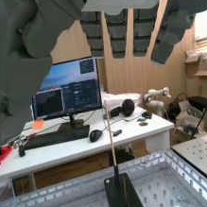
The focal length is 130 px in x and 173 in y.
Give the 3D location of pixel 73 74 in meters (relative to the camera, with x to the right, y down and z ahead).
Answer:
(-0.239, -0.174, 1.025)

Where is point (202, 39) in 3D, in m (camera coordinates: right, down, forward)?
(2.179, -1.064, 2.783)

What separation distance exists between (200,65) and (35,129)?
3.212 m

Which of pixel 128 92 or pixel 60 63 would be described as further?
pixel 128 92

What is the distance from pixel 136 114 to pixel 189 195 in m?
0.748

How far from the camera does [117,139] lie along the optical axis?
0.734 metres

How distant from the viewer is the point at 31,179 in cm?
135.9

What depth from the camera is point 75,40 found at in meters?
2.653

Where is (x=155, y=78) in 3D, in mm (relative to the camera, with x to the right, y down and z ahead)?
(1176, -435, 2904)

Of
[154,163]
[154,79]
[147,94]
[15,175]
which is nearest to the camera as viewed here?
[154,163]

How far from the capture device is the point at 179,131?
6.718 feet

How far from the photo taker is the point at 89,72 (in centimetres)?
102.6

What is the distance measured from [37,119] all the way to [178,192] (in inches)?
39.49

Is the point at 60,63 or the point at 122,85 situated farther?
the point at 122,85

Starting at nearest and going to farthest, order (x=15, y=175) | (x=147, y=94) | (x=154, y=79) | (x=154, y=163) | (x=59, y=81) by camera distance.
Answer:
(x=154, y=163)
(x=15, y=175)
(x=59, y=81)
(x=147, y=94)
(x=154, y=79)

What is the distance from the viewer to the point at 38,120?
39.89 inches

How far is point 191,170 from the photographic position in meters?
0.347

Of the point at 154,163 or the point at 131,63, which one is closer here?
the point at 154,163

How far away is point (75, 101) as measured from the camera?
3.371ft

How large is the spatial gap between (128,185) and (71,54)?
8.568ft

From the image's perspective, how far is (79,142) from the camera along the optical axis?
79.2 cm

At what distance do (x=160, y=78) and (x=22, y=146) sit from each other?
9.459 feet

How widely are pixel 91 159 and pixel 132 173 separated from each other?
5.884 ft
